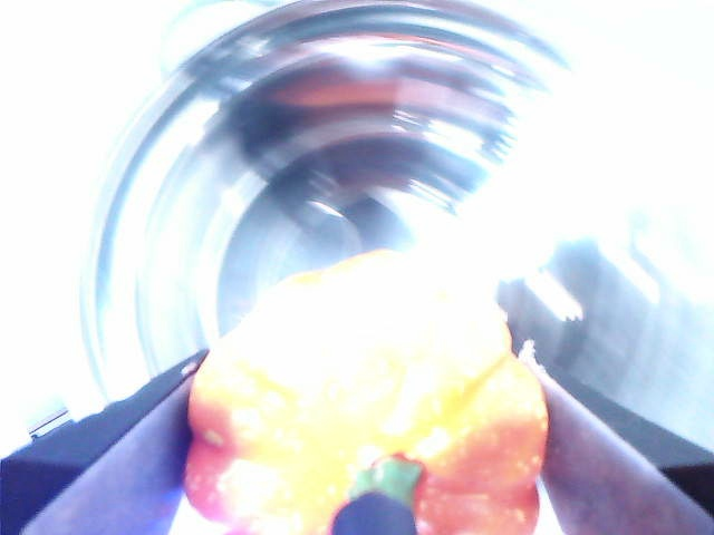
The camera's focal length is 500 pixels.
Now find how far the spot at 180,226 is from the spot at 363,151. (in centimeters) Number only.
10.6

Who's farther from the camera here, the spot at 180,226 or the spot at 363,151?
spot at 363,151

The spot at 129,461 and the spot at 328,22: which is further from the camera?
spot at 328,22

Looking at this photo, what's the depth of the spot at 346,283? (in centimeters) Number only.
10.2

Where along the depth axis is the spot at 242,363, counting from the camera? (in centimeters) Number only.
9.7

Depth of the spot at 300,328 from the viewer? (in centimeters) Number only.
9.7

